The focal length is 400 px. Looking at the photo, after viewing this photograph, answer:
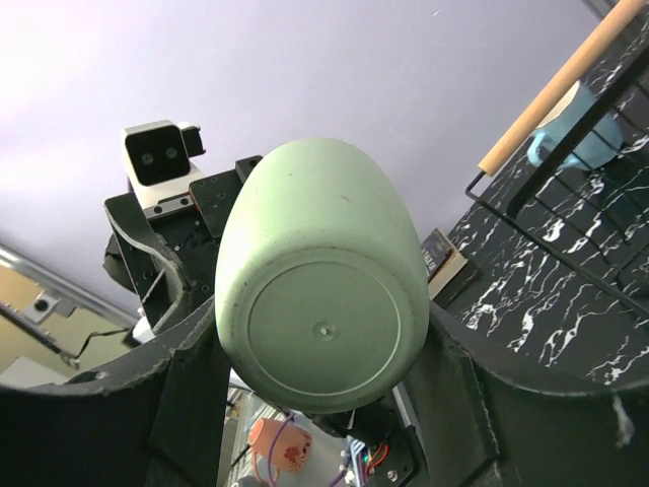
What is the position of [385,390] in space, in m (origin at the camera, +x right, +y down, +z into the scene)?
(0.016, 0.039, 0.108)

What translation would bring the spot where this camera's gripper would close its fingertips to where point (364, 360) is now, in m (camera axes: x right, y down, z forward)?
(0.011, 0.010, -0.047)

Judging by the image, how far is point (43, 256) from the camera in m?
0.796

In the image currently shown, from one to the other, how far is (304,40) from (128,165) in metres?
0.507

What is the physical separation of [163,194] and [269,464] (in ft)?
2.026

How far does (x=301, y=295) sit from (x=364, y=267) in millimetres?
16

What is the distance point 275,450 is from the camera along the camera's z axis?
2.409ft

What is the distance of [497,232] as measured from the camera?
25.68 inches

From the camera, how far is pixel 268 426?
0.751 m

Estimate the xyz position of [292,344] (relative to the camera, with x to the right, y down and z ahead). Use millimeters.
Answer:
(-9, 24, 99)

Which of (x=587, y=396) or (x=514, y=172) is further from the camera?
(x=514, y=172)

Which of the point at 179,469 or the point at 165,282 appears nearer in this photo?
the point at 179,469

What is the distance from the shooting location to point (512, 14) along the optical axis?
2.292ft

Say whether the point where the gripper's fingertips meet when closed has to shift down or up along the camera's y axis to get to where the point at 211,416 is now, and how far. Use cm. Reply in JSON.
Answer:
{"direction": "down", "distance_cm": 2.8}

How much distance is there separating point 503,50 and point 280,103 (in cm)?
41.9

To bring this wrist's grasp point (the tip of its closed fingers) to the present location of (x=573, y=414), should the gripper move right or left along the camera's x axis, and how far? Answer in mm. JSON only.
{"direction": "right", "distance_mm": 45}

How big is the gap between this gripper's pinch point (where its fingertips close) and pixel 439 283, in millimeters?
576

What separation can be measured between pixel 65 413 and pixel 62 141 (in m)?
0.824

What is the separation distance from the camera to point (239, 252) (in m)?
0.096

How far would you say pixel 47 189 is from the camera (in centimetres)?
75.3

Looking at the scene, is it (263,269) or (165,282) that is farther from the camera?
(165,282)

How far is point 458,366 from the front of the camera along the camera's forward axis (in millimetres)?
92

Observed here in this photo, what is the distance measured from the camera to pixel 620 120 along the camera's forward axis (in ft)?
1.827

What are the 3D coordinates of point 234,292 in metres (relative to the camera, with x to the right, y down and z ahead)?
(-0.022, 0.010, 0.093)

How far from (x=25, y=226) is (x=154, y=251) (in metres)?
0.743

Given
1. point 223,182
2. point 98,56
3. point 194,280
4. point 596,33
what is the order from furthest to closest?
point 98,56 → point 596,33 → point 223,182 → point 194,280

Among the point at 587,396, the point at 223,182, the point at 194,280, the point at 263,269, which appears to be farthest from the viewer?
the point at 223,182
